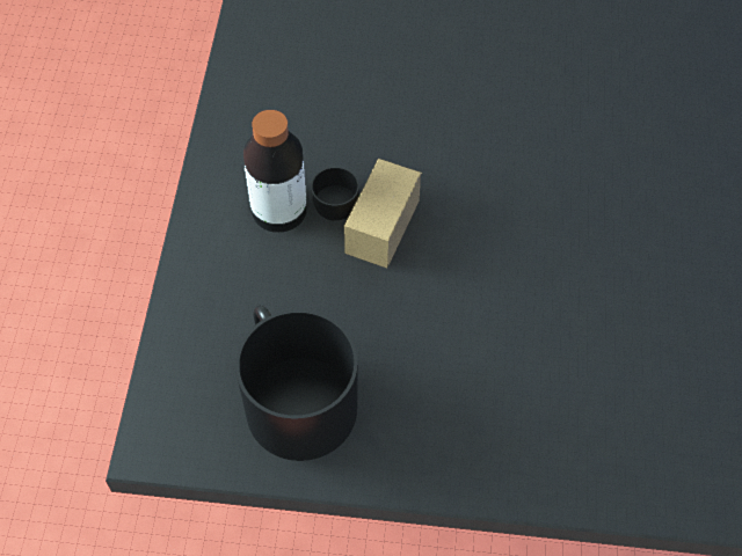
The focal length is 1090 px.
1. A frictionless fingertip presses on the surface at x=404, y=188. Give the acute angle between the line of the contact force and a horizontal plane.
Around 89°.
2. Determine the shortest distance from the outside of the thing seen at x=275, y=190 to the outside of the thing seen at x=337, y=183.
Around 0.5 centimeters.
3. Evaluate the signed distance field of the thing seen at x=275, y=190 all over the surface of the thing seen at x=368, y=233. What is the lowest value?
Around 5.1 centimeters.
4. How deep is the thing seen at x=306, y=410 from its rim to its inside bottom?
Around 8.1 centimeters.
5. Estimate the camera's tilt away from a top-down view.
Around 31°.
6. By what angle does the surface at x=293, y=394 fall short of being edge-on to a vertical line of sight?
Around 90°.
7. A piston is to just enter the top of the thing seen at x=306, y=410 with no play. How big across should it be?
Around 9.0 centimeters.
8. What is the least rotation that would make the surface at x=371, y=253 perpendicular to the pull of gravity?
Around 90°.
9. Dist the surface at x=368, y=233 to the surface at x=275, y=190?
Around 9.1 centimeters.
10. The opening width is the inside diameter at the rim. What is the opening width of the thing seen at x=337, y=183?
Around 4.2 centimeters.
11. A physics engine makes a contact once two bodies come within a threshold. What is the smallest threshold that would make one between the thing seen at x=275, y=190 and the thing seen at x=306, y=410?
Around 11.4 centimeters.
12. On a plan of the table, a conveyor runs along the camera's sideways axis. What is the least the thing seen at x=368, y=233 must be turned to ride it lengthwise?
Around 68°.
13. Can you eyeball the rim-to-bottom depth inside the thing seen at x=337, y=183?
Around 2.6 centimeters.
